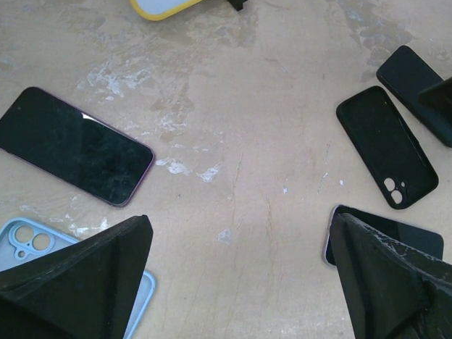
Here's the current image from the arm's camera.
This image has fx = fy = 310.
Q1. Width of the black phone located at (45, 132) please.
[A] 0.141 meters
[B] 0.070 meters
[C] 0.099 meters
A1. [B]

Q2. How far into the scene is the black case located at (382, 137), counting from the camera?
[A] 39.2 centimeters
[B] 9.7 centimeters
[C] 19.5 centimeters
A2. [A]

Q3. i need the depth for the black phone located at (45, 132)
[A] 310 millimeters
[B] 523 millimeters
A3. [A]

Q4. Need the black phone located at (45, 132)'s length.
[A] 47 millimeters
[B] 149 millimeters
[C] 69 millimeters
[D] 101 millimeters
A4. [B]

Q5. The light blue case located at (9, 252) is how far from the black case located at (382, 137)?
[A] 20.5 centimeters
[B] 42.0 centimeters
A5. [B]

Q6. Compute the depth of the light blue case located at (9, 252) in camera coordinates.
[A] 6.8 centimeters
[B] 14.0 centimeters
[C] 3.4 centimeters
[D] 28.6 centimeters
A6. [D]

